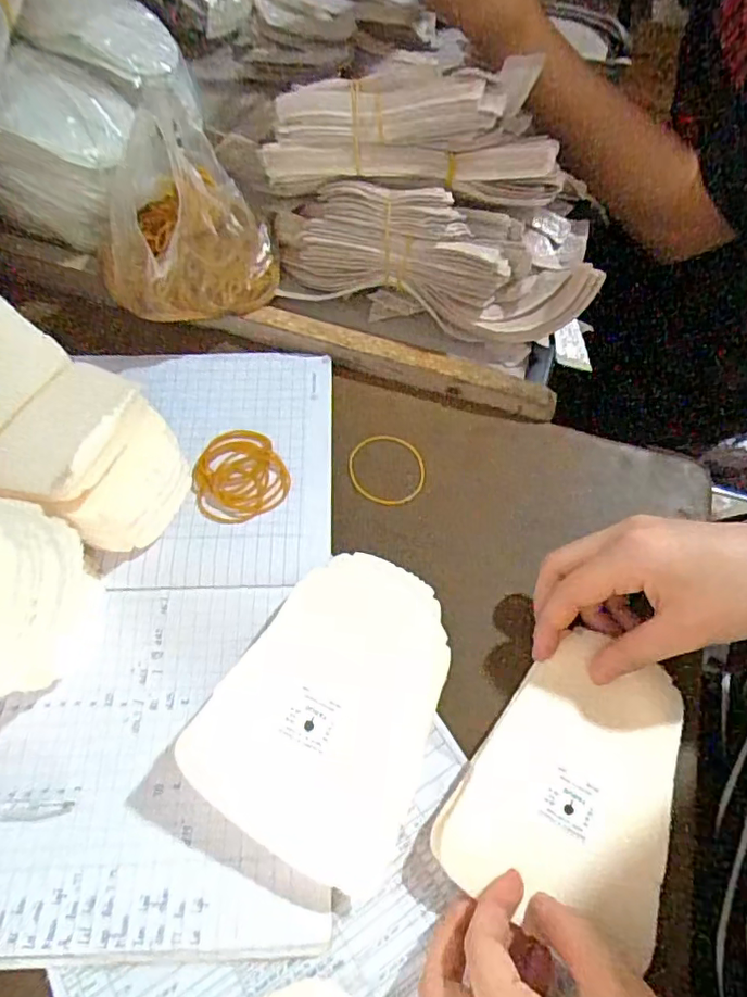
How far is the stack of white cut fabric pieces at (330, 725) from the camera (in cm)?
31.1
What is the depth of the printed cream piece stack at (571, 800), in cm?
30.3
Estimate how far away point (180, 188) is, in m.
0.36
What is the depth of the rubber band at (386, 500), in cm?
39.9
